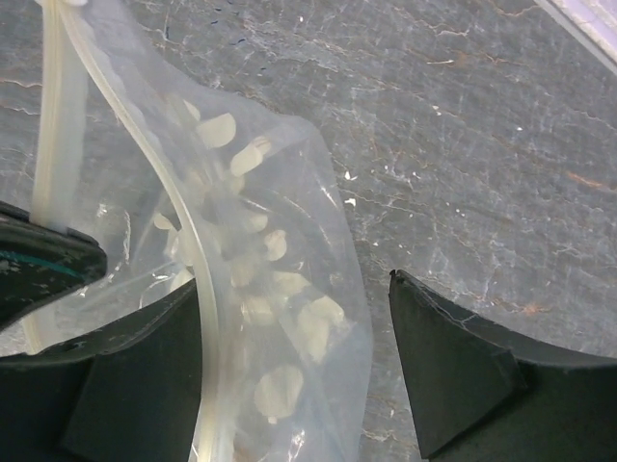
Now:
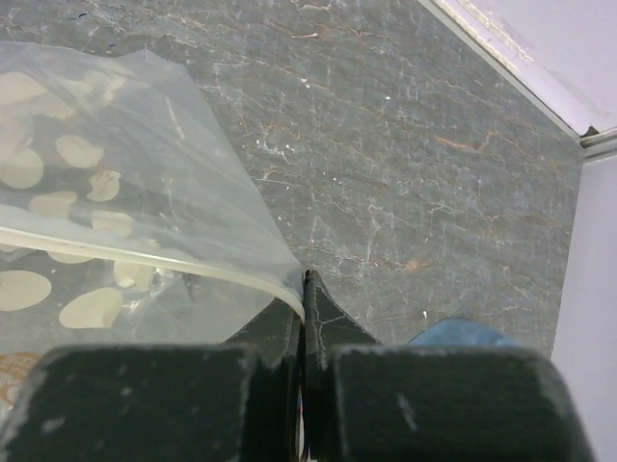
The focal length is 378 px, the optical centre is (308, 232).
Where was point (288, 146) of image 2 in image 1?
[415, 174]
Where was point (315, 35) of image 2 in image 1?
[451, 61]
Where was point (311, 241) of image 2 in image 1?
[429, 272]
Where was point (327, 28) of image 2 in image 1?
[463, 54]
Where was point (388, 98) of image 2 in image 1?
[519, 129]
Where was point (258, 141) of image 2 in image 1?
[387, 166]
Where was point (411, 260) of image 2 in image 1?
[529, 303]
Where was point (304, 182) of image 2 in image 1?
[427, 211]
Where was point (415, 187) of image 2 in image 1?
[540, 225]
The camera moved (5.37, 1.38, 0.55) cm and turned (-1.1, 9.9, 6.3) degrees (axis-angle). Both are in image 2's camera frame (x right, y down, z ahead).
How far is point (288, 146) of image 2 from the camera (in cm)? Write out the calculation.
In image 1: (415, 174)
Lens distortion: small
Without the rotation = (415, 174) rotated by (1.1, -9.9, -6.3) degrees = (340, 161)
Shift in x = 340 - 288 = 52 px
Pixels from centre = 340 - 308 = 32 px
Depth = (focal length × move right - pixels from centre × move ahead) / shift = (378 × 5.37 - 32 × 0.55) / 52 = (2029.86 - 17.6) / 52 = 2012.26 / 52 = 38.7 cm
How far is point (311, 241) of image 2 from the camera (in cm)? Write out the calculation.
In image 1: (429, 272)
Lens distortion: small
Without the rotation = (429, 272) rotated by (1.1, -9.9, -6.3) degrees = (363, 254)
Shift in x = 363 - 311 = 52 px
Pixels from centre = 363 - 308 = 55 px
Depth = (focal length × move right - pixels from centre × move ahead) / shift = (378 × 5.37 - 55 × 0.55) / 52 = (2029.86 - 30.25) / 52 = 1999.61 / 52 = 38.5 cm
